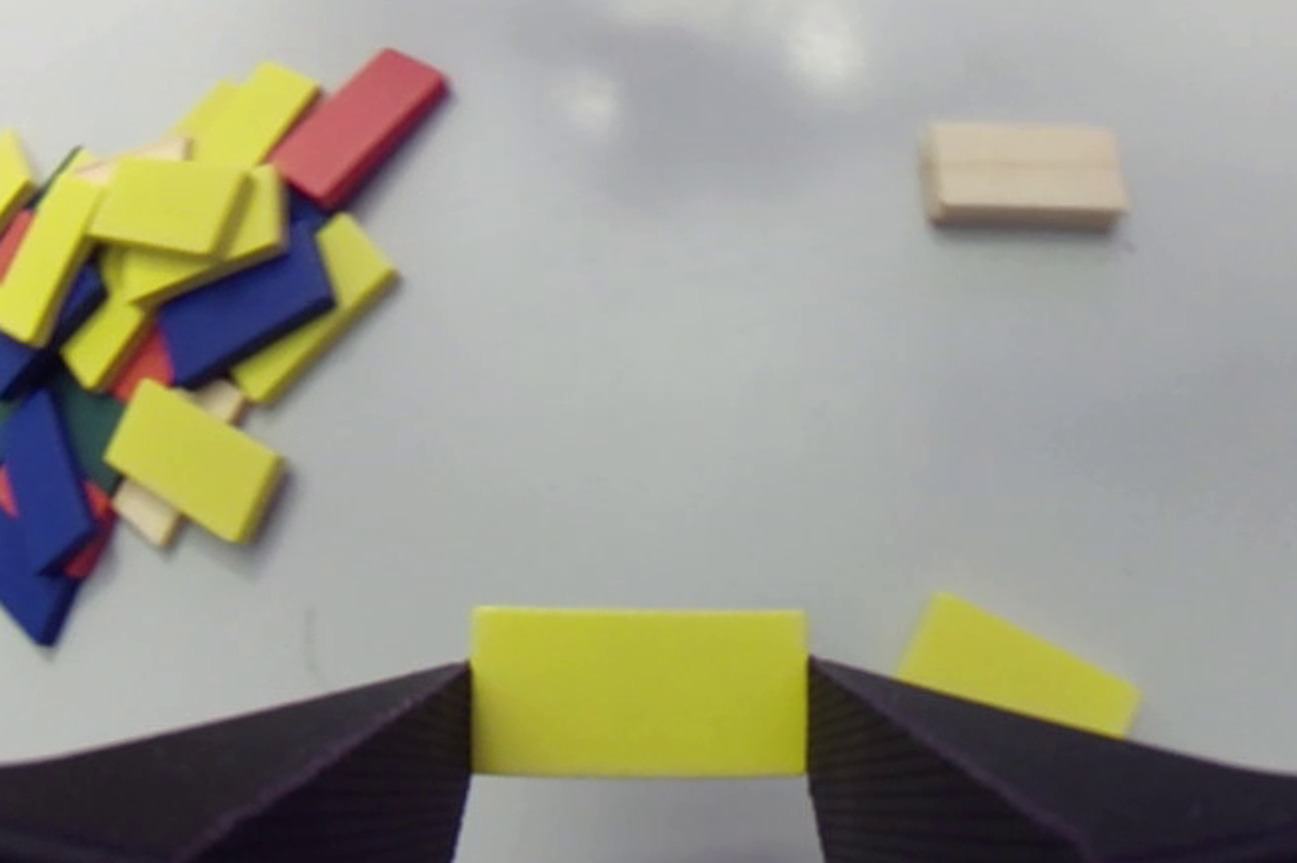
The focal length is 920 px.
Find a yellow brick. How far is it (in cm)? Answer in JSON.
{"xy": [623, 695], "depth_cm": 13.7}
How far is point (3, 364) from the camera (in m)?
0.186
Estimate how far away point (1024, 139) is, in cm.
16.4
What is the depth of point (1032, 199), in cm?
16.1
